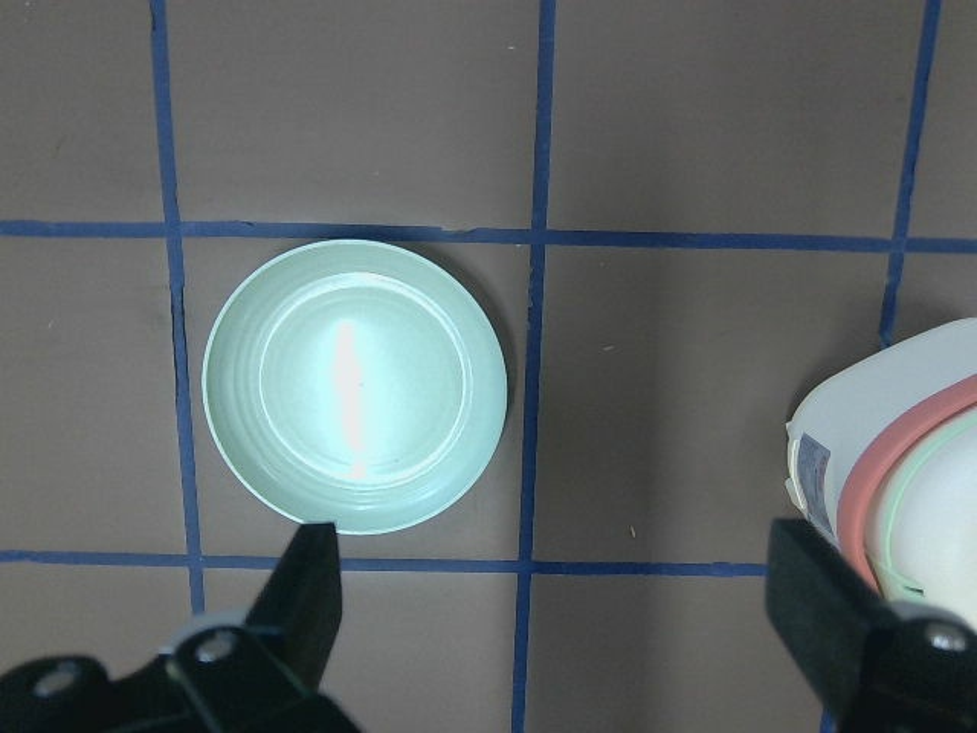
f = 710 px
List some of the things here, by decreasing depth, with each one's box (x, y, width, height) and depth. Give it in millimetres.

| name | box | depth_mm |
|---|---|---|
| light green plate | [203, 240, 304, 294] | 485 |
| white and pink container | [786, 319, 191, 309] | 343 |

